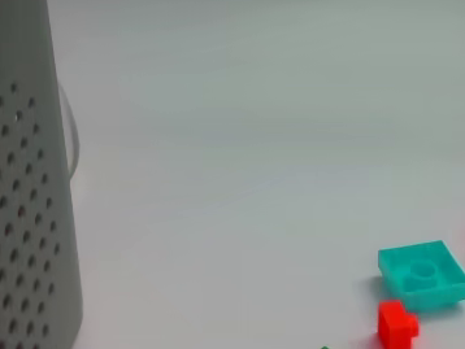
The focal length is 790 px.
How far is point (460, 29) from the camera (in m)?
0.643
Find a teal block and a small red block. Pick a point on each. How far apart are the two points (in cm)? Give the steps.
Teal block: at (422, 276), depth ≈ 35.0 cm
Small red block: at (396, 323), depth ≈ 31.6 cm
Offset across the image ≈ 1.9 cm
Depth offset = 35.0 - 31.6 = 3.4 cm
Distance = √(offset across the image² + depth offset²) = √(1.9² + 3.4²) = 3.9 cm
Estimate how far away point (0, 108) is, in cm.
24.3
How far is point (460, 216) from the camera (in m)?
0.406
